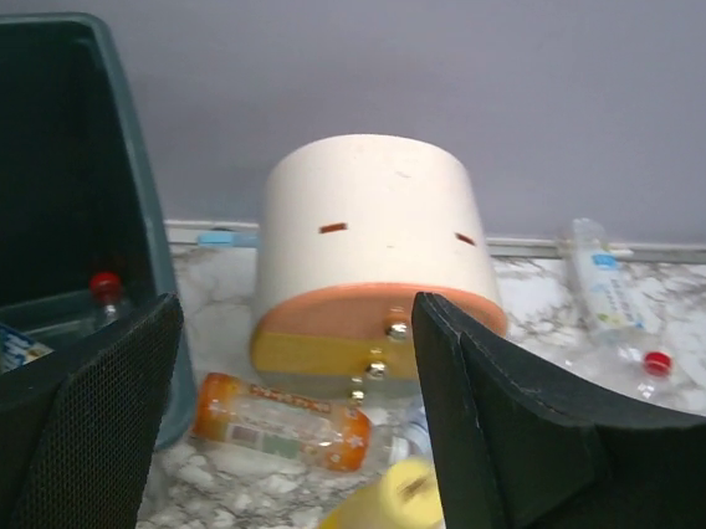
**whats the distance gripper tips -> the yellow bottle**
11.5 centimeters.

